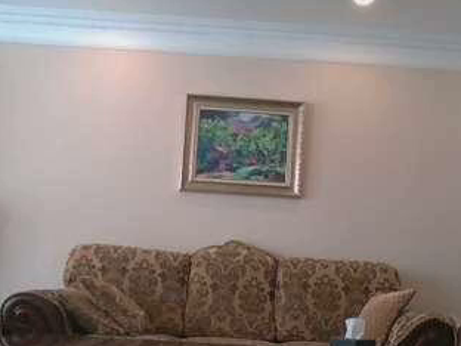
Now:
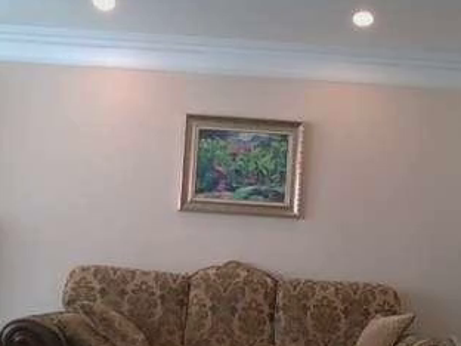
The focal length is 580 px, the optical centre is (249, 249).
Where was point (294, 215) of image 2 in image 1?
[295, 195]
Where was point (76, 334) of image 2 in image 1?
[76, 309]
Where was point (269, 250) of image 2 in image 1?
[270, 230]
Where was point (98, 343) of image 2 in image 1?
[99, 318]
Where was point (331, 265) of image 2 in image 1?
[332, 245]
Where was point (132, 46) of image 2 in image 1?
[133, 27]
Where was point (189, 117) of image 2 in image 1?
[190, 97]
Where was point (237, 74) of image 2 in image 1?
[237, 55]
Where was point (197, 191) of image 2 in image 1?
[198, 171]
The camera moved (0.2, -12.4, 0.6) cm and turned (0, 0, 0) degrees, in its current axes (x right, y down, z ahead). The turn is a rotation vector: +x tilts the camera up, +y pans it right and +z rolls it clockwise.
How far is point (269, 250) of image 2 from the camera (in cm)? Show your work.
Match in image 1: (270, 230)
Lens distortion: small
Corrected for the turn = (270, 230) rotated by (0, 0, 0) degrees = (270, 230)
Parallax in y = 230 − 250 = -20 px
Pixels from centre = 230 − 249 = -19 px
Depth = (focal length × move down − pixels from centre × move ahead) / parallax = (580 × (-12.4) − (-19) × 0.6) / (-20) = (-7192 − (-11.4)) / (-20) = -7180.6 / (-20) = 359.0 cm
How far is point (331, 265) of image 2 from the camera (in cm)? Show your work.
Match in image 1: (332, 245)
Lens distortion: small
Corrected for the turn = (332, 245) rotated by (0, 0, 0) degrees = (332, 245)
Parallax in y = 245 − 265 = -20 px
Pixels from centre = 245 − 249 = -4 px
Depth = (focal length × move down − pixels from centre × move ahead) / parallax = (580 × (-12.4) − (-4) × 0.6) / (-20) = (-7192 − (-2.4)) / (-20) = -7189.6 / (-20) = 359.5 cm
